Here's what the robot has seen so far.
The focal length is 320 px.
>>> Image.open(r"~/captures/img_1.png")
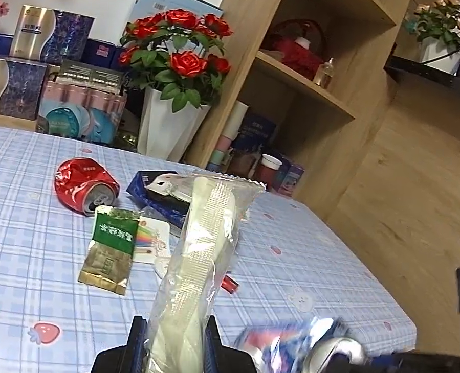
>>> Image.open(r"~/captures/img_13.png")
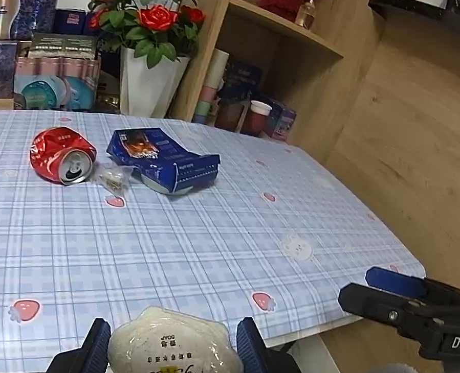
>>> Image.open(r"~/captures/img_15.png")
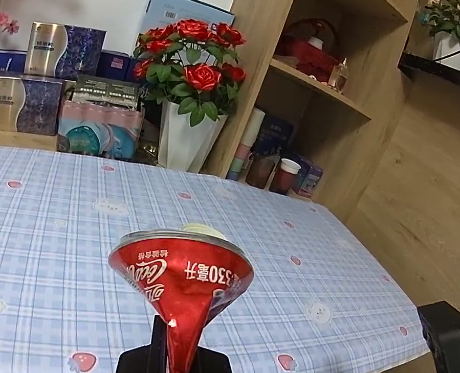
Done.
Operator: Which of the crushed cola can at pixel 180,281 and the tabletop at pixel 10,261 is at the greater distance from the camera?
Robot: tabletop
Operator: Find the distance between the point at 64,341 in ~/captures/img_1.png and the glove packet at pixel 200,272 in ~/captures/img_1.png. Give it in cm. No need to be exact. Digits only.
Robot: 19
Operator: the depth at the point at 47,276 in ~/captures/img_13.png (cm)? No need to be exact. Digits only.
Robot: 26
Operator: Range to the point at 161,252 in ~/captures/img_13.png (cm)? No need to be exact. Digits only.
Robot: 35
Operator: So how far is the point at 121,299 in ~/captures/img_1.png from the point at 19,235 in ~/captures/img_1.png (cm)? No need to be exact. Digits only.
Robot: 15
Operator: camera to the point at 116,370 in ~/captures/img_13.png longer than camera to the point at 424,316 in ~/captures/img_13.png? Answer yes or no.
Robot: no
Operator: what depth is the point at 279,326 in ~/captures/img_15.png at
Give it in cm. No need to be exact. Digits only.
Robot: 42
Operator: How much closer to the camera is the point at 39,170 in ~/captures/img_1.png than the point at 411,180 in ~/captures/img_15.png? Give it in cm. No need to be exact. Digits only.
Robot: 43
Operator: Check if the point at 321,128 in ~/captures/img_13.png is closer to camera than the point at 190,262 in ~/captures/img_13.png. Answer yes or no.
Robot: no
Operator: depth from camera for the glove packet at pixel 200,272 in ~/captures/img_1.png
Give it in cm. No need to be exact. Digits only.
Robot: 12
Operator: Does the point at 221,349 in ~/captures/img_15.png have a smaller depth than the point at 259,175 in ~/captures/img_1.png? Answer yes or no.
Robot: yes
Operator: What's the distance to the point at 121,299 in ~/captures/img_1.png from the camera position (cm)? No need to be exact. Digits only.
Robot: 31
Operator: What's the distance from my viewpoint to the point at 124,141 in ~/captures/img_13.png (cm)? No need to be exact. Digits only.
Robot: 48
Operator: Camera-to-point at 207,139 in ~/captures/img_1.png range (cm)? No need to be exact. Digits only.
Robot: 84
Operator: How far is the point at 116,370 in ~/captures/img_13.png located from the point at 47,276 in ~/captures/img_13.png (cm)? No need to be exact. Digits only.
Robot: 21
